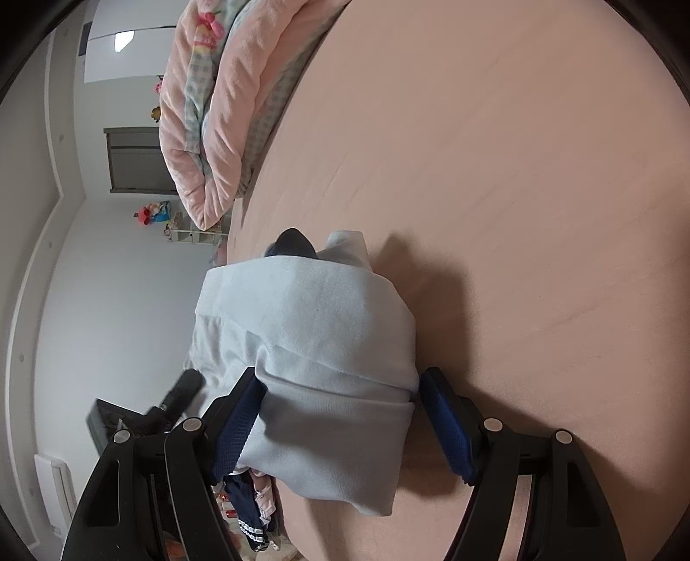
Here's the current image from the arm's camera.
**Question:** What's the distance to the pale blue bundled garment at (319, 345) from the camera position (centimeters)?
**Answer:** Around 10.4 cm.

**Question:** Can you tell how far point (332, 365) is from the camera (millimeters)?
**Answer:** Around 101 mm.

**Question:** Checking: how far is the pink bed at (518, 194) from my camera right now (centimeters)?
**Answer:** Maybe 8.4 cm.

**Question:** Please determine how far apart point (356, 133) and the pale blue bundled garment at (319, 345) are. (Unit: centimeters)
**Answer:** Straight line: 19.2 cm.

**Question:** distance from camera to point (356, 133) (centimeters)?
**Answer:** 20.3 cm or so.

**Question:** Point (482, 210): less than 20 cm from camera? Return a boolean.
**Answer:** true

